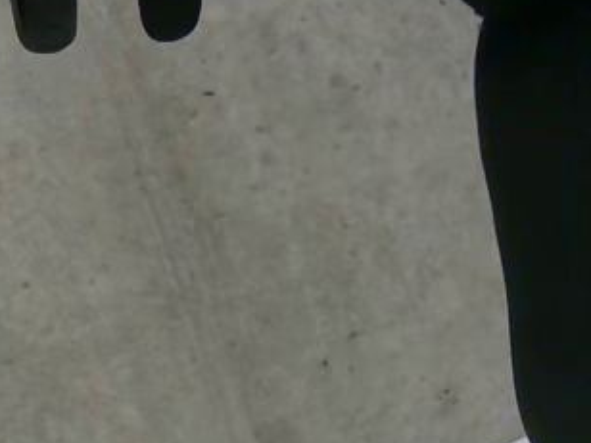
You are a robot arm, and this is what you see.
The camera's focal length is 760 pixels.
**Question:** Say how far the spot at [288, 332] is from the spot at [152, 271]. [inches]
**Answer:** 6

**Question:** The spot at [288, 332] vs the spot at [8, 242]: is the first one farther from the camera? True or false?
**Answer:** True.

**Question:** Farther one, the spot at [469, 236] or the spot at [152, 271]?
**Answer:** spot at [469, 236]

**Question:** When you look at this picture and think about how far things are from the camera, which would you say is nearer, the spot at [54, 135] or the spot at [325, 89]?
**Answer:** spot at [54, 135]

